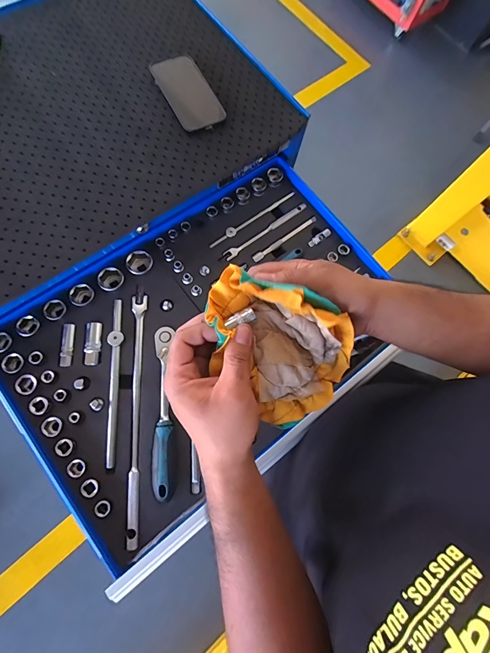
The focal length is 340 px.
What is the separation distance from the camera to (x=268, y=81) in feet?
1.903

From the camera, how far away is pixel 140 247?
0.552m

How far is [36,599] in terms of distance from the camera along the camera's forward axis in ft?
3.947

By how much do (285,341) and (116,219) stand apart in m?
0.329

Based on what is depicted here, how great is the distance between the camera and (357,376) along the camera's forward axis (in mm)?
472

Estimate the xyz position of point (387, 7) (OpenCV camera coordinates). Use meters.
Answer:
(0.848, -1.894, 1.995)

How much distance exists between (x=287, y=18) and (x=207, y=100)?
2.357 metres

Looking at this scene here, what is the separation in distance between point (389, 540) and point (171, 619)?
140.8 centimetres

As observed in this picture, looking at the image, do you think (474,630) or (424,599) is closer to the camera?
(474,630)

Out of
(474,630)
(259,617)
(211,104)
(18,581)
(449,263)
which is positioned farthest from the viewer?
(449,263)

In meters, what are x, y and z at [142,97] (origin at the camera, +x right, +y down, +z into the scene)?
(-0.169, -0.376, 0.552)

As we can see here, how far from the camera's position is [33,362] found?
0.490 metres

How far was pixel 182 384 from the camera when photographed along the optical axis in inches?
11.04

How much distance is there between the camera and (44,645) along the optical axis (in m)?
1.182

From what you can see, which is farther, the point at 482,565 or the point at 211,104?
the point at 211,104

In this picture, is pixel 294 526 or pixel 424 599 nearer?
pixel 424 599

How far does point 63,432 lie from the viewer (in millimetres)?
469

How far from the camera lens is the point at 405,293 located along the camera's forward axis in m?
0.325

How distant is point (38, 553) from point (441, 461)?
1.501 metres

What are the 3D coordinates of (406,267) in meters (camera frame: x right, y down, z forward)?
(0.835, -0.305, 1.737)

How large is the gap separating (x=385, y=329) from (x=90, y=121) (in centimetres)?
54.2

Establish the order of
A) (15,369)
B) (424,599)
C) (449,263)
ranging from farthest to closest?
1. (449,263)
2. (15,369)
3. (424,599)

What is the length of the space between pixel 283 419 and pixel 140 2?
0.779m
